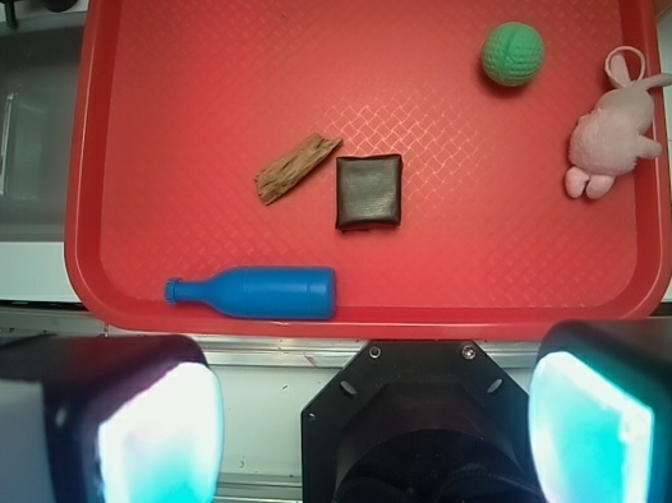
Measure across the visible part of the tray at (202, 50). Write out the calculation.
True size ≈ 41.3 cm
Opposite edges: (76, 127), (664, 127)
Size in pixels = 664 − 76 = 588 px
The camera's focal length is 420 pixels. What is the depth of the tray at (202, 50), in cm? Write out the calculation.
Distance from the camera = focal length × true size / size in pixels = 420 × 41.3 / 588 = 29.5 cm
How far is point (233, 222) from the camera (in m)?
0.296
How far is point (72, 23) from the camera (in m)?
0.323
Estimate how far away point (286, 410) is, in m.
0.286
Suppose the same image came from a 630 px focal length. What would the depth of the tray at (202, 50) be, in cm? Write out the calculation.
Distance from the camera = focal length × true size / size in pixels = 630 × 41.3 / 588 = 44.2 cm
